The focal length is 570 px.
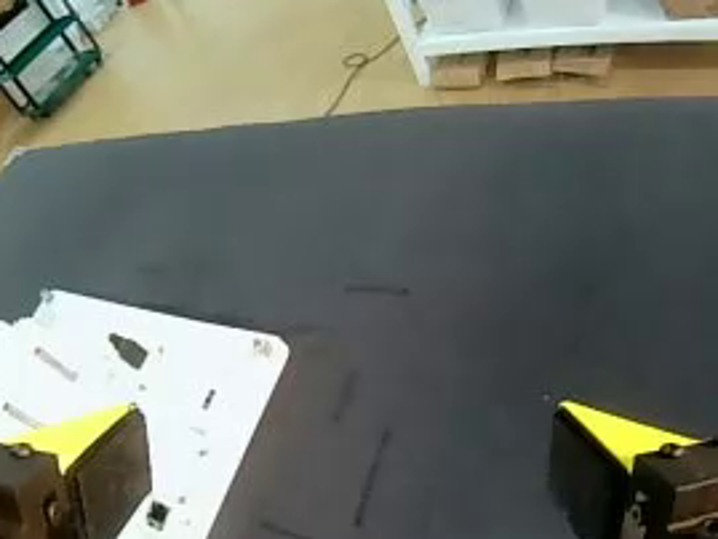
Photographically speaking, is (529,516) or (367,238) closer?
(529,516)

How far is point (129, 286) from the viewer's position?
472mm

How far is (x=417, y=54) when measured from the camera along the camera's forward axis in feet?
5.233

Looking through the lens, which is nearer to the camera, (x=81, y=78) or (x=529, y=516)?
(x=529, y=516)

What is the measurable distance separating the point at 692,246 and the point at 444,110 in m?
0.237

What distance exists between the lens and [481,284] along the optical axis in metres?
0.337

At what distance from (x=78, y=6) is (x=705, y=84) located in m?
3.977

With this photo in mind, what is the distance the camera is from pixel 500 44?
1473 mm

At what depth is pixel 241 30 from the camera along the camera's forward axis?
242.7 cm

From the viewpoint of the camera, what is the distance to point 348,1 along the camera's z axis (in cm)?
219.9

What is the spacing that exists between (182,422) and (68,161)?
519 mm

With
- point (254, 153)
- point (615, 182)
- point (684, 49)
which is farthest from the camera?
point (684, 49)

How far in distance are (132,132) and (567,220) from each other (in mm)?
2242

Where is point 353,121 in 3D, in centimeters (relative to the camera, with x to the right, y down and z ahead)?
(-0.5, -13.1, 48.8)

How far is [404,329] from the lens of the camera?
34.0 cm

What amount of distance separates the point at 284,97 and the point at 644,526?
1947 mm

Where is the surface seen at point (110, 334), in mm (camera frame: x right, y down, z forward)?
(-206, 57, 437)

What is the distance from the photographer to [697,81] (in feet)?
4.061

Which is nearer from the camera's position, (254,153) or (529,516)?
(529,516)

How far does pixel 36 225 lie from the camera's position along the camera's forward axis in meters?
0.627

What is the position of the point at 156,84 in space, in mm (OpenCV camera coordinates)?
(-957, -854, 2429)

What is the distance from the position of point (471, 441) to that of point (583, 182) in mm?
186

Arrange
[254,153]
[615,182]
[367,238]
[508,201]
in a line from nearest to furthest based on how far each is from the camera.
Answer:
[615,182], [508,201], [367,238], [254,153]
